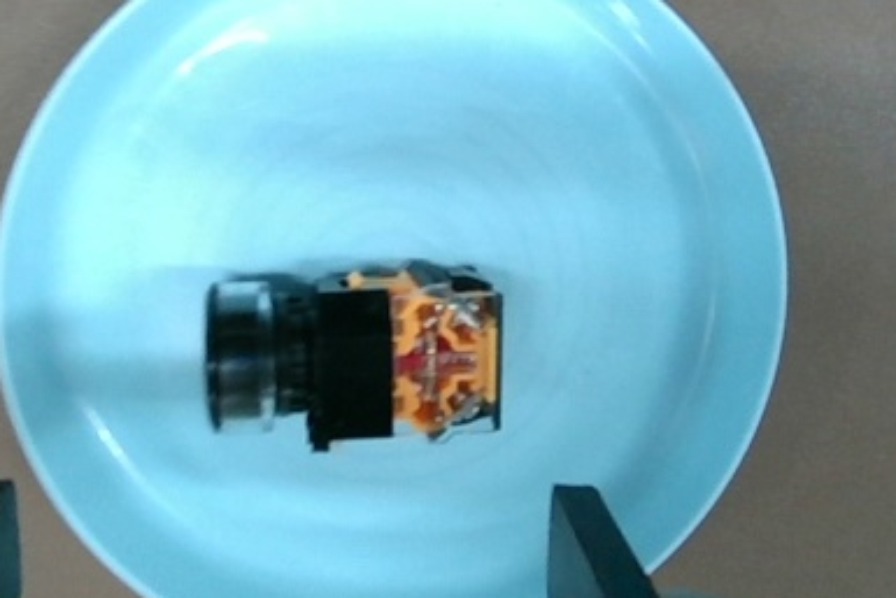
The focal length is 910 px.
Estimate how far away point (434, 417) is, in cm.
20.6
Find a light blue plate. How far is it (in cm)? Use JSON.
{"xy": [361, 80], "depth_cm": 21.6}
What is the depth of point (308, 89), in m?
0.216
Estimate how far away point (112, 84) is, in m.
0.207
